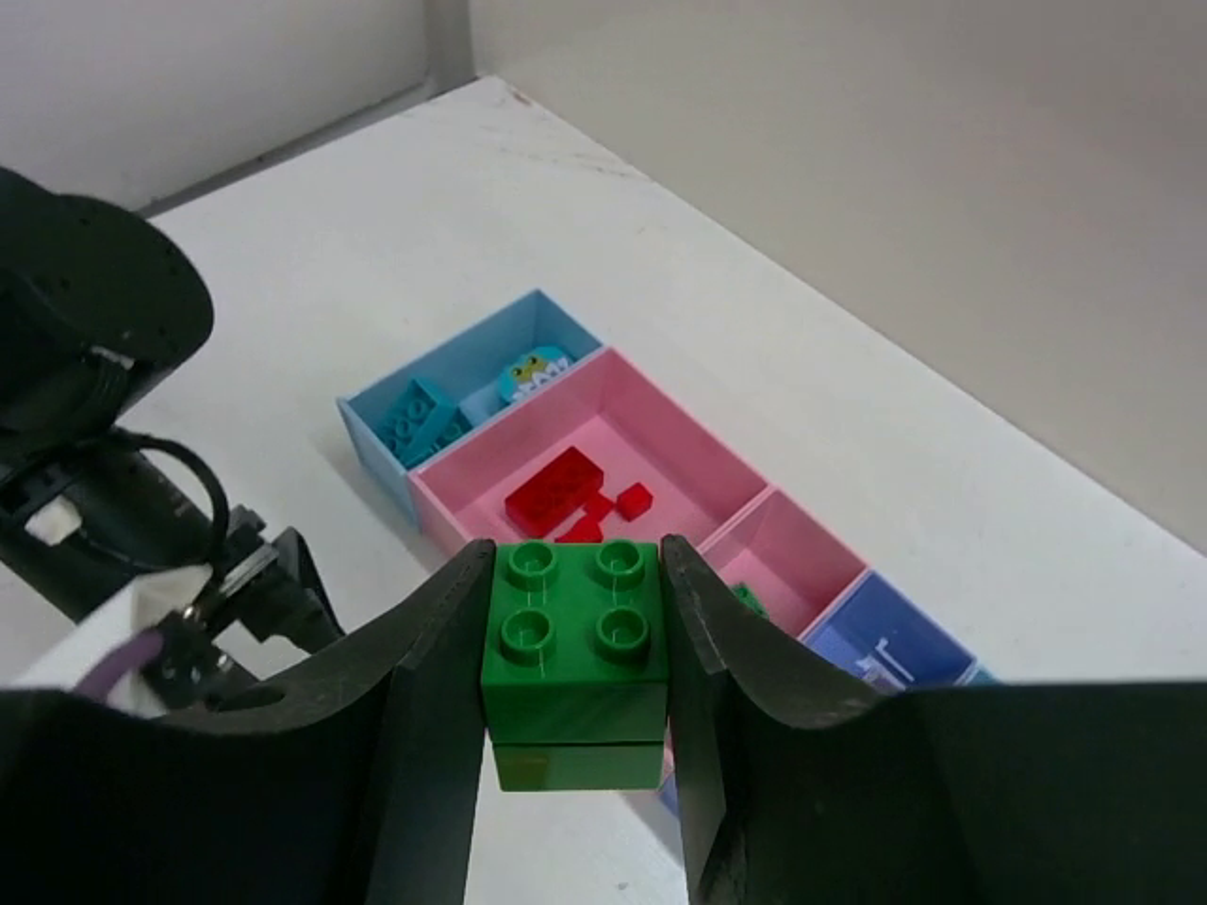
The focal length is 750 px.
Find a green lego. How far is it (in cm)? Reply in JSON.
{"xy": [576, 670], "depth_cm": 12.2}
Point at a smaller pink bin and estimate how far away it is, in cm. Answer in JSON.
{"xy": [774, 547], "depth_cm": 49.3}
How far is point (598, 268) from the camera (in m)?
0.660
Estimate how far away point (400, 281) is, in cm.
63.3
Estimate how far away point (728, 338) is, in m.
0.625
